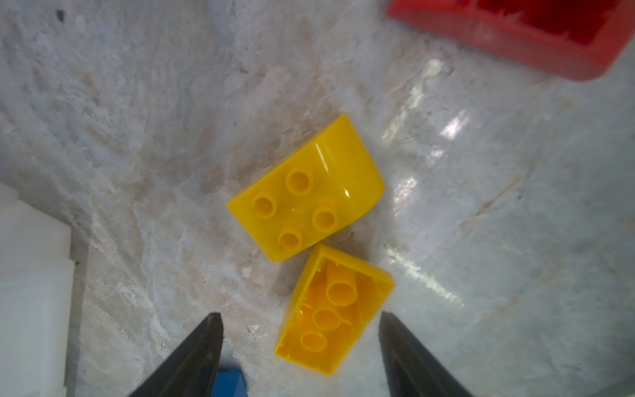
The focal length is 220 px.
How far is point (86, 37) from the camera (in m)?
0.09
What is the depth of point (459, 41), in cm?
7.0
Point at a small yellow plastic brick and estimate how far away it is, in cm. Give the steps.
Location: (318, 192)
Endpoints: (254, 240), (368, 153)
Span in pixels = √((368 − 254)² + (240 − 153)²) = 143 px
Physical span ≈ 5.6 cm
Distance = focal length × physical span ÷ span in pixels = 220 × 5.6 ÷ 143 = 8.6 cm
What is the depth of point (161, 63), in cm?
8.8
